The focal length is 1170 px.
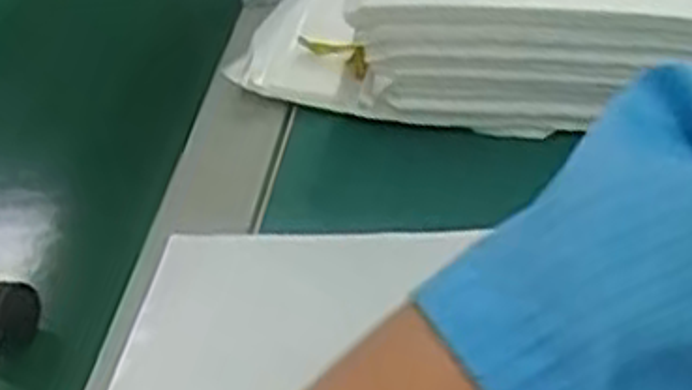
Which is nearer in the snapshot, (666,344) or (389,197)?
(666,344)

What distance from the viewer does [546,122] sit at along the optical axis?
471 mm

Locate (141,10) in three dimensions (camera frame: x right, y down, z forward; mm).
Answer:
(-212, -194, 1255)

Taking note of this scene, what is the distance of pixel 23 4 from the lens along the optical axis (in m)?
1.315

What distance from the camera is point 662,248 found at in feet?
0.788

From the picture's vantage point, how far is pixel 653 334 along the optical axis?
0.763ft

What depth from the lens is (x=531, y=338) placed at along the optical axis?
0.753 ft

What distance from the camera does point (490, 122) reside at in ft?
1.568

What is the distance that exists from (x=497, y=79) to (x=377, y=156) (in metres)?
0.064

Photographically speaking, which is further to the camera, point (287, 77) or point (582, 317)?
point (287, 77)

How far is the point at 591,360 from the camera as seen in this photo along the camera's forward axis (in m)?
0.229

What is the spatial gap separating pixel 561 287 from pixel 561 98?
0.789 feet

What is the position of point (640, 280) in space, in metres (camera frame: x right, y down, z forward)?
(0.061, 0.018, 0.237)

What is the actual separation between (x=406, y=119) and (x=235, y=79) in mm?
81

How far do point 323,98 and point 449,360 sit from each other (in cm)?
28.4

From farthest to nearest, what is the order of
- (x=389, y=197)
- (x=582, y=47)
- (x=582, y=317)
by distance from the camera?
(x=389, y=197) > (x=582, y=47) > (x=582, y=317)

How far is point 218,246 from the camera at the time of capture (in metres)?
0.455

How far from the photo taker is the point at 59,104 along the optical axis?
1.375 m

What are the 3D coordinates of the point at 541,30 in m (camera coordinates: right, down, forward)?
(0.077, -0.065, 0.454)

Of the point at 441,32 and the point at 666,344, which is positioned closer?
the point at 666,344

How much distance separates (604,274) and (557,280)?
0.033ft

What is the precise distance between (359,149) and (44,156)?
97.8cm

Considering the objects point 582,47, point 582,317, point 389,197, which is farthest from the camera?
point 389,197
